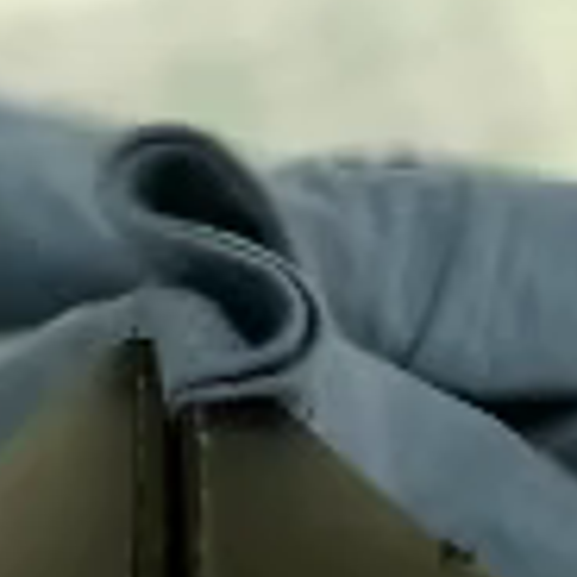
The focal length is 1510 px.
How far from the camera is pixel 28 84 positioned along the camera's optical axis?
0.430 m

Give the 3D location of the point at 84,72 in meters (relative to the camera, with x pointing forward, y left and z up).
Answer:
(0.450, 0.061, 0.065)

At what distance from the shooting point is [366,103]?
0.528 meters

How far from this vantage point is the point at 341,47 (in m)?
0.521

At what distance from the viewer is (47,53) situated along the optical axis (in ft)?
1.445

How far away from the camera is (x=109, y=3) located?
455 millimetres

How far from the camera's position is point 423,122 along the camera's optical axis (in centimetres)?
55.0

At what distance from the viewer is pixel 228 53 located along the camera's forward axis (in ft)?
1.611

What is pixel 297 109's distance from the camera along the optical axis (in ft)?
1.657

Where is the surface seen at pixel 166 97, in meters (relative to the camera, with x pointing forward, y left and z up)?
(0.464, 0.038, 0.059)

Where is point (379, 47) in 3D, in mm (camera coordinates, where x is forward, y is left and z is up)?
(534, -32, 86)

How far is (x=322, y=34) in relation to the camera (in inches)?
20.25
